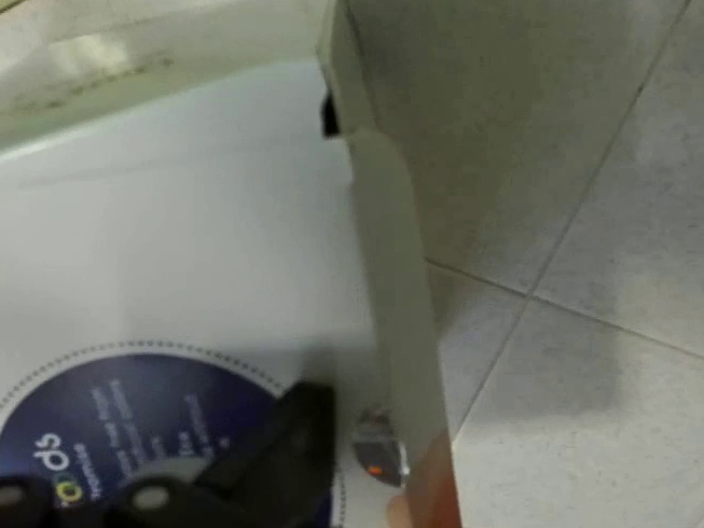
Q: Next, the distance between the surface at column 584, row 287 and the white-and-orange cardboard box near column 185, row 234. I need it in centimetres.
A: 17.4 centimetres
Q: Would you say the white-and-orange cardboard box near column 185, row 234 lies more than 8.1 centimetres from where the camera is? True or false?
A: true
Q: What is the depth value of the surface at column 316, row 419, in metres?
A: 0.137 metres
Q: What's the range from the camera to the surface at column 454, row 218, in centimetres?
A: 26.1 centimetres
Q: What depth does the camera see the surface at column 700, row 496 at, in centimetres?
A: 30.8 centimetres
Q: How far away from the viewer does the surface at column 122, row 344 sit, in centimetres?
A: 14.3 centimetres
